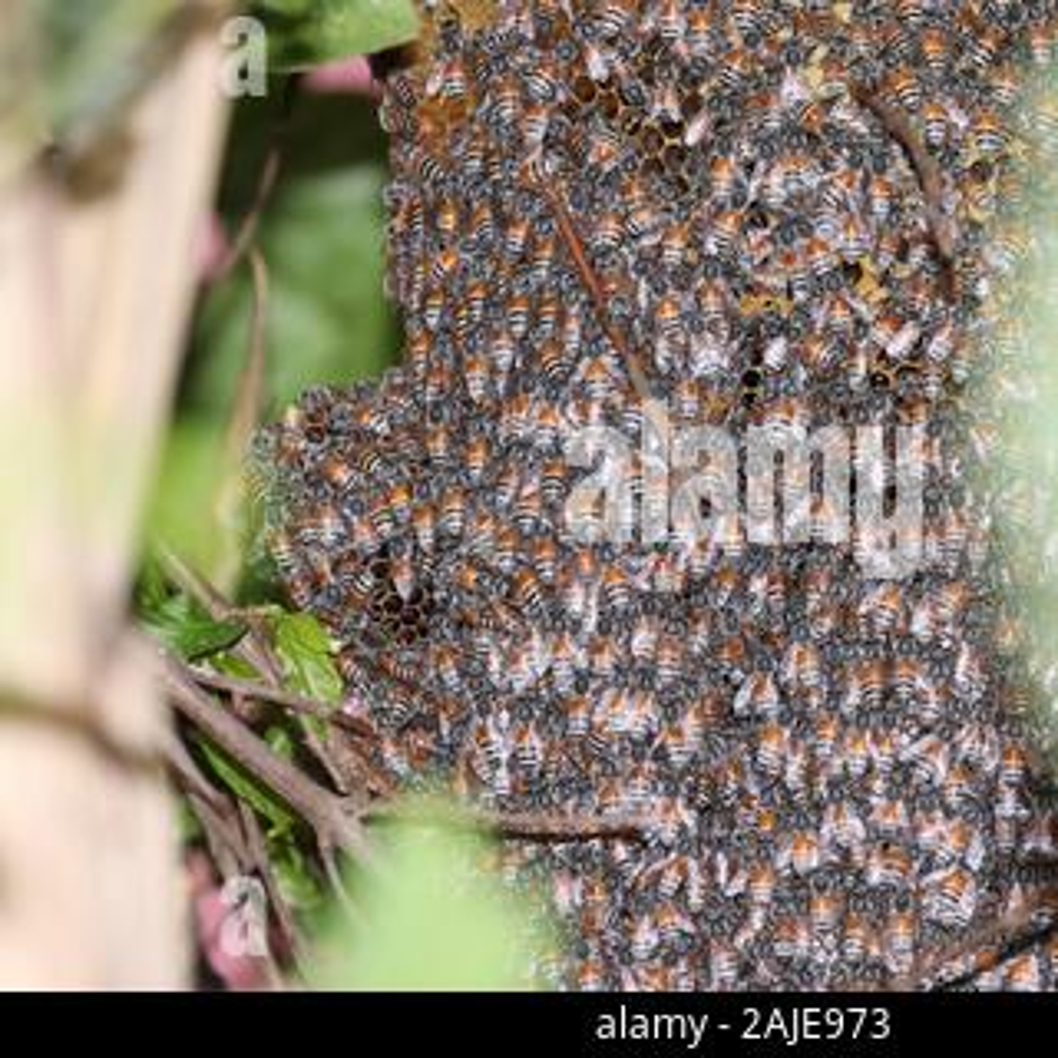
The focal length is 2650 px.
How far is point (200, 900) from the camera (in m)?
0.399
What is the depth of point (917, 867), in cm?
37.6
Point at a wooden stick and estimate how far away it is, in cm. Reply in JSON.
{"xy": [593, 282], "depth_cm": 38.5}
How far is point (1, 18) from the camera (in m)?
0.222
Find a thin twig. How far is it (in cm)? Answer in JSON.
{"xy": [243, 411], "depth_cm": 40.9}
